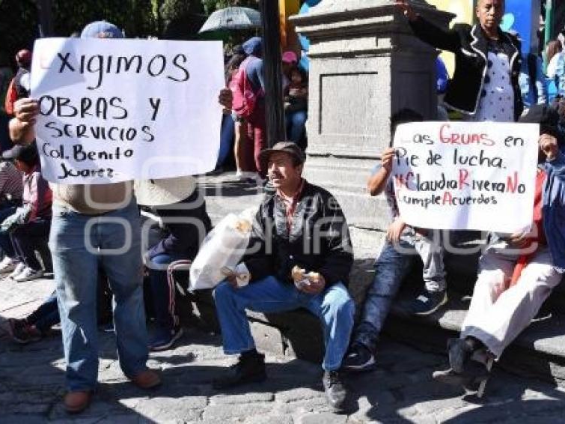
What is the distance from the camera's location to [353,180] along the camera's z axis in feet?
17.2

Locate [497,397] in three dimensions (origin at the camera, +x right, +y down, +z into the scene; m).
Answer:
(1.19, 1.02, 3.59)

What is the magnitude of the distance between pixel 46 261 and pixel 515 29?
21.7 ft

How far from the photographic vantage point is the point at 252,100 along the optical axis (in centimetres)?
765

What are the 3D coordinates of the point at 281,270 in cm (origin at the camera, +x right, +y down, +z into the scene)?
(0, 35, 396)

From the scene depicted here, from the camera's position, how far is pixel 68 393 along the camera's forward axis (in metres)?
3.71

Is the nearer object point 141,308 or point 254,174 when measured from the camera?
point 141,308

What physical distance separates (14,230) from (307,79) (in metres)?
4.03

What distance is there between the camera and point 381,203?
5.04 metres

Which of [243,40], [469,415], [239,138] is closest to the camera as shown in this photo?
[469,415]

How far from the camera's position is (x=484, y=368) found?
3.52 meters

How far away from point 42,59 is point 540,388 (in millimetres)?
3214

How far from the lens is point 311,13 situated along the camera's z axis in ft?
16.9

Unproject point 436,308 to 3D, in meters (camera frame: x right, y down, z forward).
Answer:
(0.98, 0.61, 4.13)

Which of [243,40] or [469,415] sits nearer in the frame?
[469,415]

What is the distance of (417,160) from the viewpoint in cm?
388

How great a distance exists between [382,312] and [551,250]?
1.07m

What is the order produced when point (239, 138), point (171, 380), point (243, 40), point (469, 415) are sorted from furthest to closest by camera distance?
point (243, 40), point (239, 138), point (171, 380), point (469, 415)

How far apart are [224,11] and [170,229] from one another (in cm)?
991

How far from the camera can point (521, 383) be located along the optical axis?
3.72 metres

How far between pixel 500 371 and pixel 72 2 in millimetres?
14278

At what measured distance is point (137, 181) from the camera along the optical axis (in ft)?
14.4

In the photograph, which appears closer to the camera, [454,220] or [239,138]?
[454,220]
